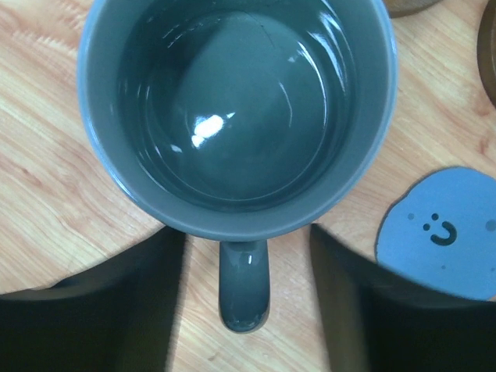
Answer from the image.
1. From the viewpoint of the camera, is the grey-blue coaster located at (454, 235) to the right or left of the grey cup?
right
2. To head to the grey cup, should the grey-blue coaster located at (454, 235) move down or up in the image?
up
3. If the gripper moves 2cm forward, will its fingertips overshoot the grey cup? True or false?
false
